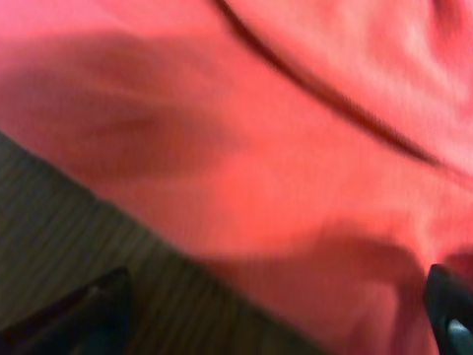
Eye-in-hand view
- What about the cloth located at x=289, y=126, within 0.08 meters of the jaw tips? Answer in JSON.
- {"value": true}
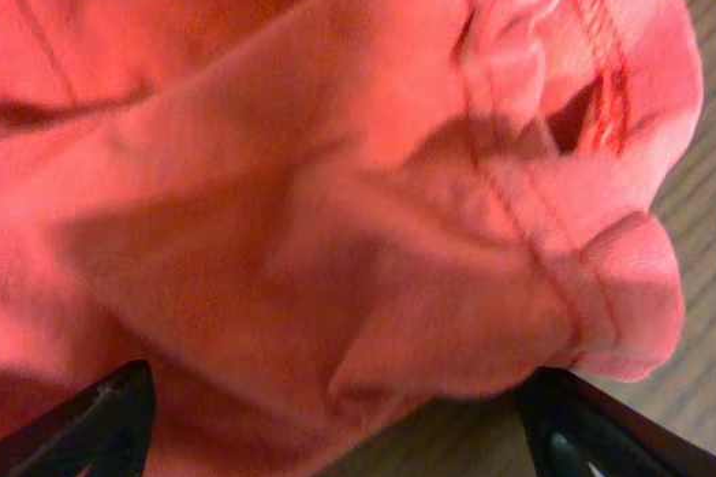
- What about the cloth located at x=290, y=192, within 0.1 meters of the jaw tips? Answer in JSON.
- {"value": true}
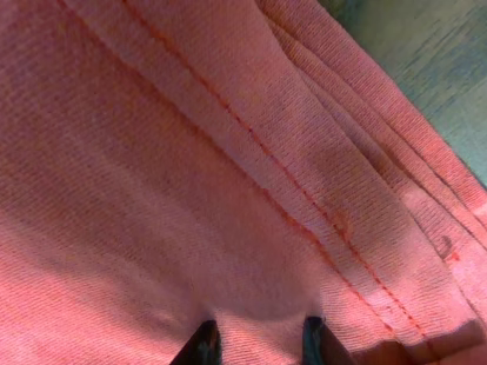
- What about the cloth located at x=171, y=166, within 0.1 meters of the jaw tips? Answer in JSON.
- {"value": true}
